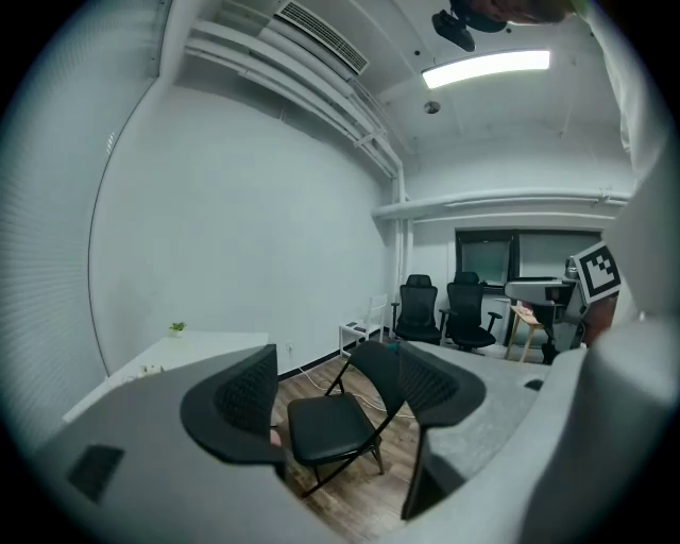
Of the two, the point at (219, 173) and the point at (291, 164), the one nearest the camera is the point at (219, 173).
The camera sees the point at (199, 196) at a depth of 0.9 metres.
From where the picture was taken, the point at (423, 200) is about 1.9 metres away.
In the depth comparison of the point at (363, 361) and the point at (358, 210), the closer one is the point at (363, 361).
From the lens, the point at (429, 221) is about 2.4 metres away.
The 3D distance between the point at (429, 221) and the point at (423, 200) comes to 0.6 metres.
